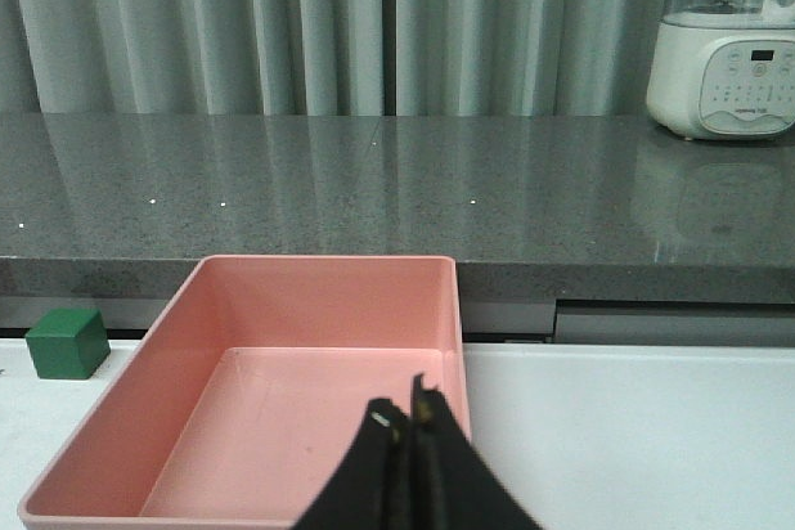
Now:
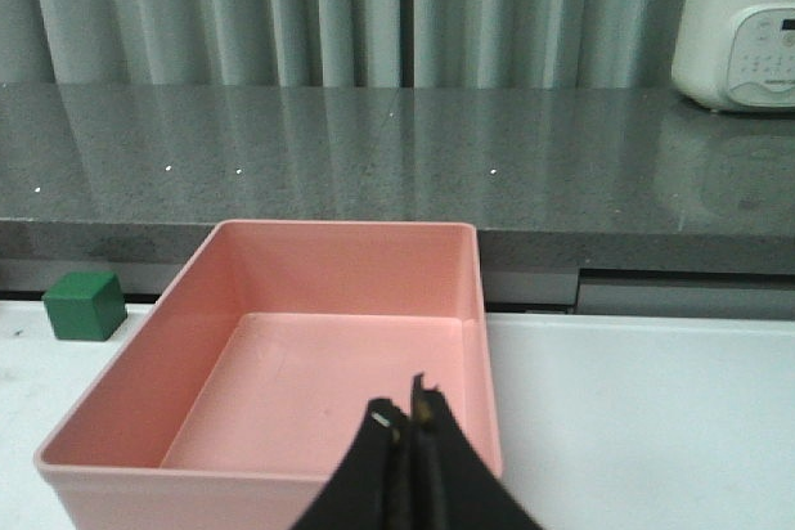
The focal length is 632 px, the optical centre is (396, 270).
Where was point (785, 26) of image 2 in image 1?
[754, 57]
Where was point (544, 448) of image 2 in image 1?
[523, 481]
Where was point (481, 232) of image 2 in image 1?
[460, 264]
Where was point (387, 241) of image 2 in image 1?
[368, 275]
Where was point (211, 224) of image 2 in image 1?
[195, 259]
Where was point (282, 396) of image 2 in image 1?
[265, 433]
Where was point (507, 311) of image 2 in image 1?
[486, 342]
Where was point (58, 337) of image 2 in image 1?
[40, 376]
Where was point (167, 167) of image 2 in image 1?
[152, 201]
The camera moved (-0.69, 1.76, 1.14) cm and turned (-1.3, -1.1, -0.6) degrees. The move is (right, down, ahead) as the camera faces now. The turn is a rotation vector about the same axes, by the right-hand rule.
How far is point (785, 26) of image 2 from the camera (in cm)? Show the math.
Same point in image 1: (754, 57)
Lens distortion: small
Corrected for the turn = (754, 57) rotated by (1.3, 1.1, 0.6) degrees = (775, 42)
Shift in y = 42 − 26 = 16 px
Pixels from centre = 42 − 270 = -228 px
Depth = (focal length × move down − pixels from centre × move ahead) ÷ shift = (632 × 1.76 − (-228) × 1.14) ÷ 16 = (1112.32 − (-259.92)) ÷ 16 = 1372.24 ÷ 16 = 85.8 cm
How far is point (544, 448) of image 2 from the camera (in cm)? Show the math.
Same point in image 1: (523, 481)
Lens distortion: small
Corrected for the turn = (523, 481) rotated by (1.3, 1.1, 0.6) degrees = (533, 467)
Shift in y = 467 − 448 = 19 px
Pixels from centre = 467 − 270 = 197 px
Depth = (focal length × move down − pixels from centre × move ahead) ÷ shift = (632 × 1.76 − 197 × 1.14) ÷ 19 = (1112.32 − 224.58) ÷ 19 = 887.74 ÷ 19 = 46.7 cm
